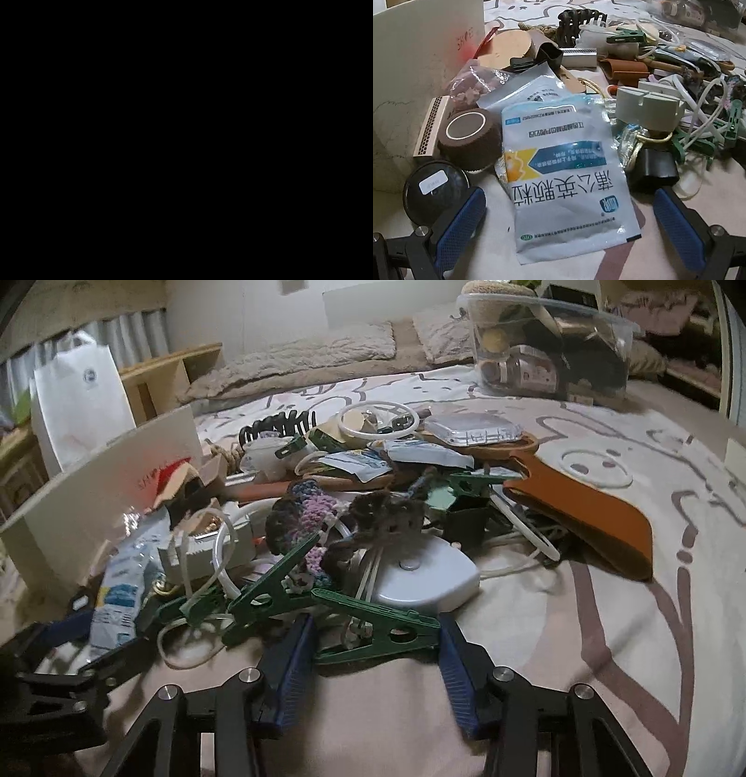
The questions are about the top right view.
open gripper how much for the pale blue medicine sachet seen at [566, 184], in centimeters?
6.6 centimeters
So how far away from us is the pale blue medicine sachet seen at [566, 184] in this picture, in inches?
4.0 inches
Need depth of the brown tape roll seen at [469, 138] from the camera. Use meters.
0.113 meters
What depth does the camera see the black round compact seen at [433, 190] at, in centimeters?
9.5 centimeters
